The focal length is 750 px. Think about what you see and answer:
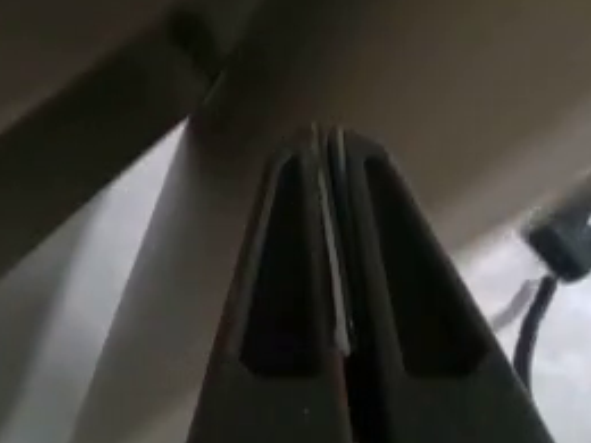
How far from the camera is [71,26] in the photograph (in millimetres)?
406

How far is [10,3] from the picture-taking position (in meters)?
0.39

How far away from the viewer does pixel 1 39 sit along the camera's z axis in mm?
381

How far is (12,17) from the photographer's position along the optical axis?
0.39 m

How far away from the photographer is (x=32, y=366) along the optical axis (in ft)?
2.31

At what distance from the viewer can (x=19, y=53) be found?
38.2cm

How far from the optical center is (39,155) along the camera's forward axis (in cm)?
66.5
